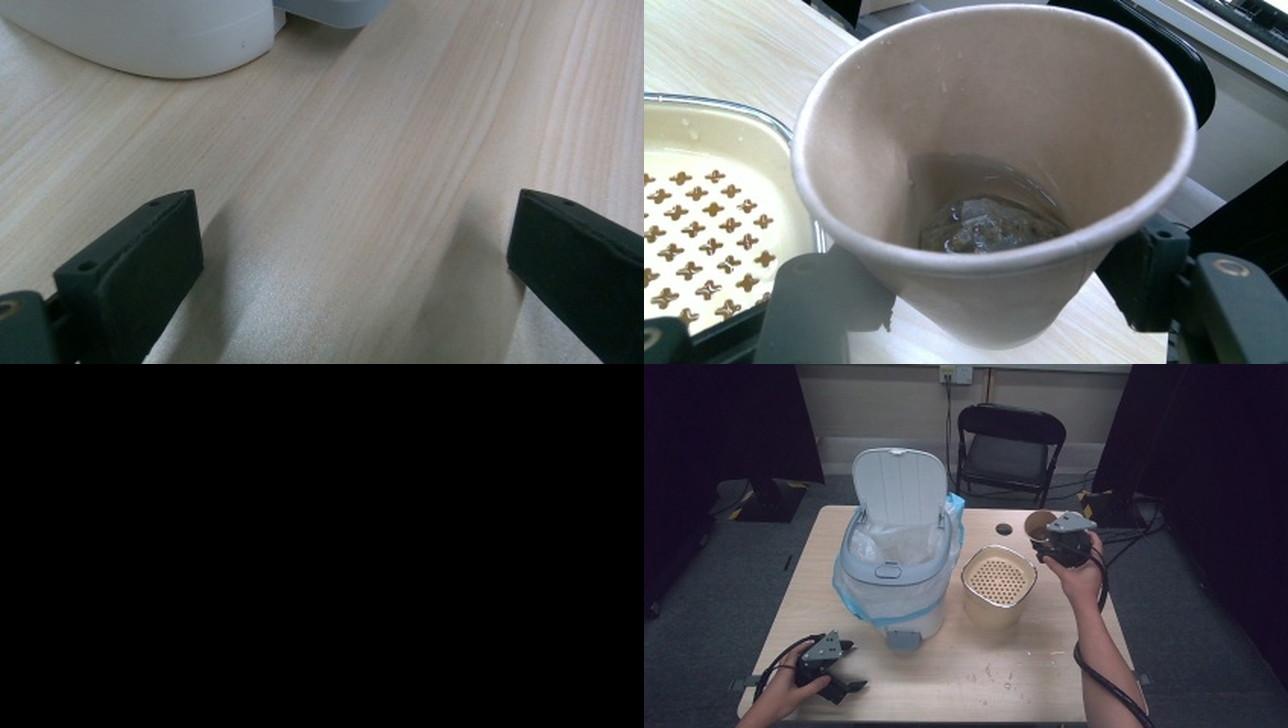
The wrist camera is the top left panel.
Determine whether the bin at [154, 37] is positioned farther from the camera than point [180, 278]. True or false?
True
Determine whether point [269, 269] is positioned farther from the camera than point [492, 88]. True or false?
False
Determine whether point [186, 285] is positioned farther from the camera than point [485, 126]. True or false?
False
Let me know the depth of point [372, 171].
Roughly 11.7 centimetres
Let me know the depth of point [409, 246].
Roughly 10.5 centimetres
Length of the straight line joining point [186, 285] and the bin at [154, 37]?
Roughly 8.8 centimetres
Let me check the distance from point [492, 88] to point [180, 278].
Roughly 13.5 centimetres
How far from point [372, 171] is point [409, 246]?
Roughly 2.9 centimetres
